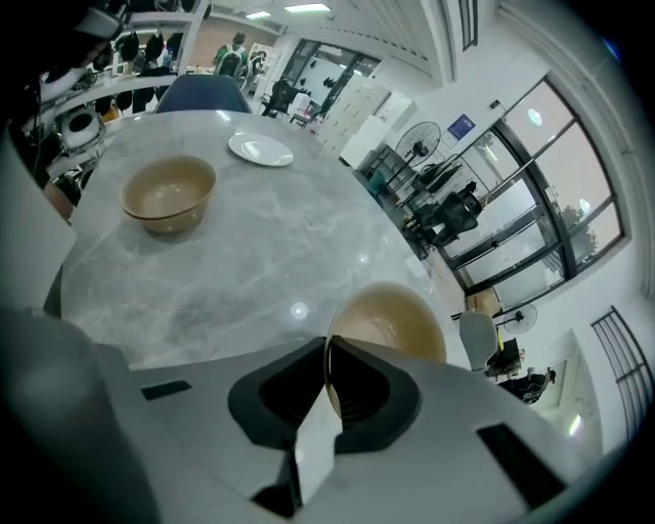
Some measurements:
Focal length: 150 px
The surface at column 308, row 161 and the surface at column 250, row 304 are 0.41 metres apart.
The surface at column 317, row 179 and the surface at column 467, row 278 are 3.99 metres apart.
The surface at column 450, row 180 and the surface at column 325, row 128 are 2.65 metres apart.
Relative to the camera, the surface at column 250, row 304 sits at a depth of 0.16 metres.
The surface at column 325, row 128 is at a depth of 2.68 metres.
The camera's distance to the surface at column 308, row 161 comes out to 0.39 metres.
The surface at column 317, row 179 sits 0.36 metres from the camera.
